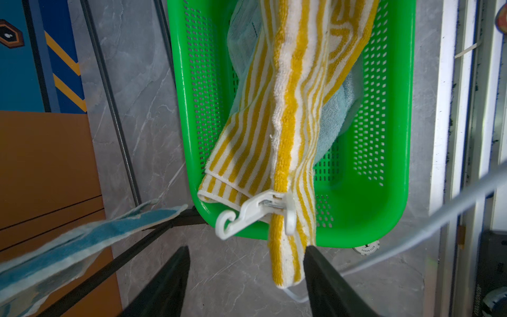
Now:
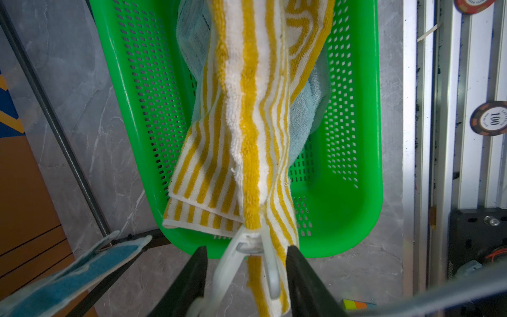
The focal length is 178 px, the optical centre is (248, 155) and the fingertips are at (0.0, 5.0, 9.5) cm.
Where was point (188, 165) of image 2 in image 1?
[224, 148]
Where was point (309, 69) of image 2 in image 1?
[344, 73]
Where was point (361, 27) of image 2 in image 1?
[399, 38]
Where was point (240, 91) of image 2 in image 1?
[289, 68]
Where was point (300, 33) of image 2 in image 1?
[340, 41]
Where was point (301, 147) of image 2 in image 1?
[329, 145]
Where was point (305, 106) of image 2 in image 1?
[337, 107]
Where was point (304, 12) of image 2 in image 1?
[345, 23]
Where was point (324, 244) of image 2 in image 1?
[343, 235]
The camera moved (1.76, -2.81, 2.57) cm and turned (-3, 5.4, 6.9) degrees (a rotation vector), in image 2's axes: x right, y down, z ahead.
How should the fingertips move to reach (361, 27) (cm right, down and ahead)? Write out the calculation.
Match in image 1: (399, 38)
Lens distortion: small
With the camera's turn undone = (399, 38) rotated by (3, -5.4, -6.9) degrees = (362, 17)
Shift in y = 17 - 27 = -10 px
Pixels from centre = 17 - 155 = -138 px
Depth = (focal length · move down - pixels from centre · move ahead) / shift = (178 · (-2.81) - (-138) · 2.57) / (-10) = (-500.18 - (-354.66)) / (-10) = -145.52 / (-10) = 14.6 cm
Right of the camera ≈ 9.4 cm
Down from the camera ≈ -9.9 cm
Offset = (right, down, depth) - fingertips = (9.4, -9.9, 14.6) - (0.0, 5.0, 9.5) = (9.4, -14.9, 5.1) cm
Between the fingers? no
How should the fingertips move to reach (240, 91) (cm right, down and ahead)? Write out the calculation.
Match in image 1: (289, 68)
Lens distortion: small, but non-square pixels can throw off triangulation
Depth ≈ 9.0 cm
Right of the camera ≈ -0.4 cm
Down from the camera ≈ -3.0 cm
Offset = (right, down, depth) - fingertips = (-0.4, -3.0, 9.0) - (0.0, 5.0, 9.5) = (-0.4, -8.0, -0.5) cm
Between the fingers? no
